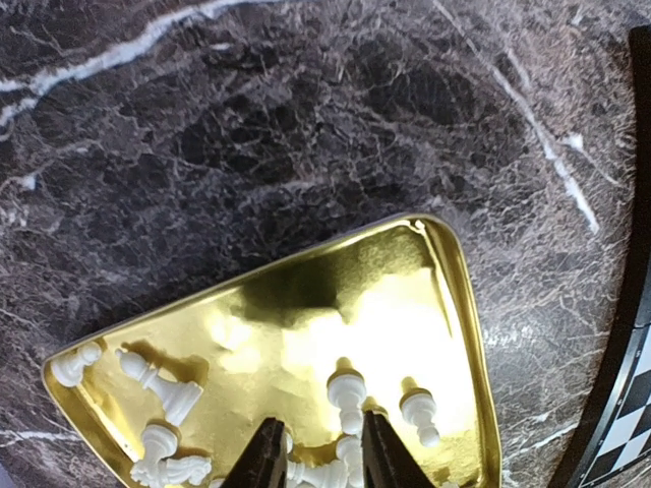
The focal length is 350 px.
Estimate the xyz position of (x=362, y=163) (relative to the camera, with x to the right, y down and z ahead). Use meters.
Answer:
(0.015, -0.027, 0.111)

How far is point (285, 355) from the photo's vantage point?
12.6 cm

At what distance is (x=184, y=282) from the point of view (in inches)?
4.68

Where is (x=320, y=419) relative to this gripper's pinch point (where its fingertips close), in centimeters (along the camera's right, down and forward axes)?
(-0.1, 1.9, 4.1)

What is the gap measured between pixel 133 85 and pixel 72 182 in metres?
0.043

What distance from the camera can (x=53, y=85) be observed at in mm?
98

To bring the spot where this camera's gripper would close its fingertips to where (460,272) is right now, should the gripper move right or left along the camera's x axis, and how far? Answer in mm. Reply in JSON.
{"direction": "right", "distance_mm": 46}

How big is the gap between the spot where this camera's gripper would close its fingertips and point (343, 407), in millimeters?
29

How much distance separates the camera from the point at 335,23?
9.9 centimetres

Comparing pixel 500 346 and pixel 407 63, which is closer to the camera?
pixel 407 63

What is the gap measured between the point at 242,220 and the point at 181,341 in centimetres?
5.3

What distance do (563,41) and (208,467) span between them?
241 millimetres

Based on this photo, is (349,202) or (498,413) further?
(498,413)

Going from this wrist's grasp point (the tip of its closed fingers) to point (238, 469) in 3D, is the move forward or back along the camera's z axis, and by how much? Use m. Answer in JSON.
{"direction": "back", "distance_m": 0.029}

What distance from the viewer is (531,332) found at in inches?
5.11

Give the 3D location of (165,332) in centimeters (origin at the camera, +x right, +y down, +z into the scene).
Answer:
(-5.8, 3.3, 12.2)

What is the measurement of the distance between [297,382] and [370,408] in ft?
0.109

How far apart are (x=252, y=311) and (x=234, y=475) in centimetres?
6.5

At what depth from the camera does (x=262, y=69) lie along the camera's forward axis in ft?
0.335

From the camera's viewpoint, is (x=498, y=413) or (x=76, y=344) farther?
(x=498, y=413)

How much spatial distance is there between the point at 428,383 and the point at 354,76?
4.71 inches

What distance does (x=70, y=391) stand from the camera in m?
0.120

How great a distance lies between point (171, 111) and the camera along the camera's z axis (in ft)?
0.342

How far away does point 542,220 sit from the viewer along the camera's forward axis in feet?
0.385

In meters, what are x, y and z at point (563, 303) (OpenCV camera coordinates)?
(0.109, 0.026, 0.127)
